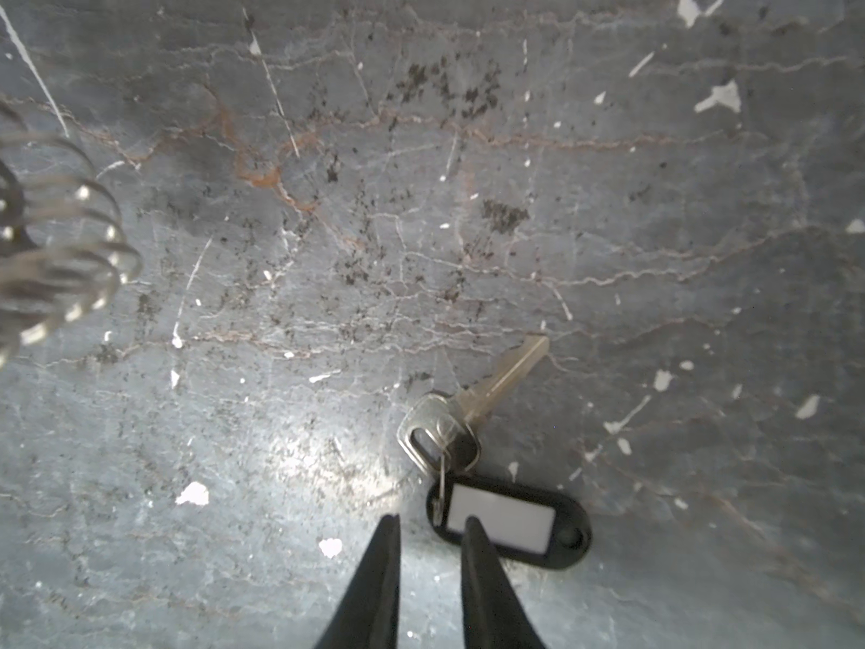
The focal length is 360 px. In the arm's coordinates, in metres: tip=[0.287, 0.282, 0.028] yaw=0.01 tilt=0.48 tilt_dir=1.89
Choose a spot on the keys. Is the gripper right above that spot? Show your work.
Keys: pixel (507, 522)
Going straight down, the gripper lands at: (444, 501)
Error right in the picture ≈ 0.019 m
Error up in the picture ≈ -0.004 m
Picture right, in the arm's axes = (cos(yaw), sin(yaw)) = (cos(0.01), sin(0.01)) = (1.000, 0.010)
Picture up, in the arm's axes = (-sin(yaw), cos(yaw)) = (-0.010, 1.000)
Move = error right × picture right + error up × picture up = 0.019 × (1.000, 0.010) + (-0.004) × (-0.010, 1.000) = (0.019, -0.004) m
Target = tip + move = (0.287, 0.282) + (0.019, -0.004) = (0.306, 0.278) m
Distance to move = √(0.019² + (-0.004)²) = 0.019 m
Lined up (within 0.02 m)? 0.019 < 0.02, so yes
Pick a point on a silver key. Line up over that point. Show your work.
Silver key: pixel (494, 382)
Going straight down, the gripper lands at: (444, 501)
Error right in the picture ≈ 0.014 m
Error up in the picture ≈ 0.035 m
Picture right, in the arm's axes = (cos(yaw), sin(yaw)) = (cos(0.01), sin(0.01)) = (1.000, 0.010)
Picture up, in the arm's axes = (-sin(yaw), cos(yaw)) = (-0.010, 1.000)
Move = error right × picture right + error up × picture up = 0.014 × (1.000, 0.010) + 0.035 × (-0.010, 1.000) = (0.014, 0.035) m
Target = tip + move = (0.287, 0.282) + (0.014, 0.035) = (0.301, 0.317) m
Distance to move = √(0.014² + 0.035²) = 0.038 m
Lined up before moving (within 0.02 m)? 0.038 ≥ 0.02, so no
